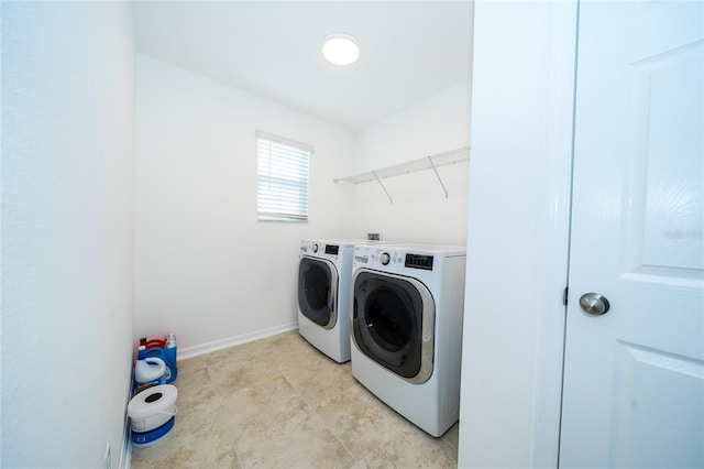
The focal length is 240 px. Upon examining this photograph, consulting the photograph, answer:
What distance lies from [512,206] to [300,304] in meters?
2.01

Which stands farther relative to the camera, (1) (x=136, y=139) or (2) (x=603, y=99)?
(1) (x=136, y=139)

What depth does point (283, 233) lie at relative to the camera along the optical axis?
2541 mm

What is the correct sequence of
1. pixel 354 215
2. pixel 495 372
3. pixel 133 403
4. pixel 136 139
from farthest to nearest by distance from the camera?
pixel 354 215 > pixel 136 139 > pixel 133 403 > pixel 495 372

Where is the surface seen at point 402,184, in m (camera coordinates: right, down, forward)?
(0.54, -0.54, 2.56)

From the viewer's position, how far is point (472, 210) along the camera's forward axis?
976mm

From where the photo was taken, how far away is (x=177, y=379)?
174 centimetres

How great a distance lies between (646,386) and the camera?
27.4 inches

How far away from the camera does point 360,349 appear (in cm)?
167

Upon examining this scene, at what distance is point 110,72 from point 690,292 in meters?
2.05

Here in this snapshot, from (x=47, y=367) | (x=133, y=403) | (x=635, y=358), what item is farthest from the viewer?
(x=133, y=403)

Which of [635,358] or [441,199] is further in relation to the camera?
[441,199]

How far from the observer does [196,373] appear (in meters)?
1.81

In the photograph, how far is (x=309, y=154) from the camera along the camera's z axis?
2711 millimetres

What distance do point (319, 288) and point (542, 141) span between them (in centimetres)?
185

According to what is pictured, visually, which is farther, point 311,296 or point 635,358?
point 311,296

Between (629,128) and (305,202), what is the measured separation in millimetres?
2423

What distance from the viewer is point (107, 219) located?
89 cm

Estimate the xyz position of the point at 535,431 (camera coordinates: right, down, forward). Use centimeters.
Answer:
(63, 68, 82)

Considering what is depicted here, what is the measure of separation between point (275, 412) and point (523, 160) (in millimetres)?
1848

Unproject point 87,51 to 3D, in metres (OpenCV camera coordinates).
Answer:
(-0.75, -0.52, 0.67)

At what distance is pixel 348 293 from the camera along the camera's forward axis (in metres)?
1.95

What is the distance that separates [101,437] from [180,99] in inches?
88.2
